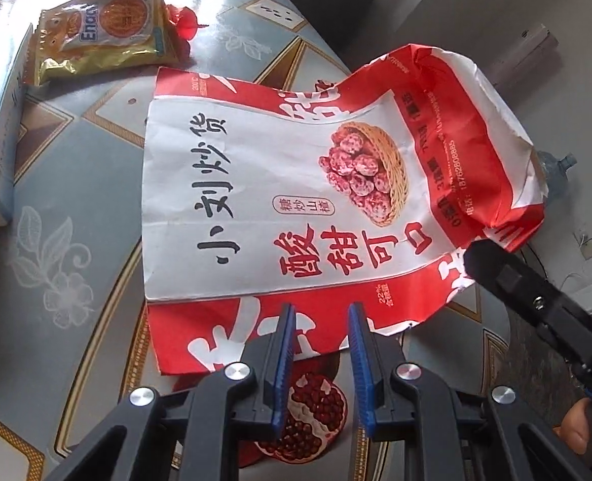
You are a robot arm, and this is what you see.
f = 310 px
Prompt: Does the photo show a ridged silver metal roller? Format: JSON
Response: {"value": false}

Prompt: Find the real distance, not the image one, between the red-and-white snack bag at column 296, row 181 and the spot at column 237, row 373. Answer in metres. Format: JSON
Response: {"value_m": 0.113}

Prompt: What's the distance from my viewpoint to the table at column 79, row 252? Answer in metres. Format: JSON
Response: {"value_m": 0.108}

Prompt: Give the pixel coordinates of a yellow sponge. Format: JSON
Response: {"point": null}

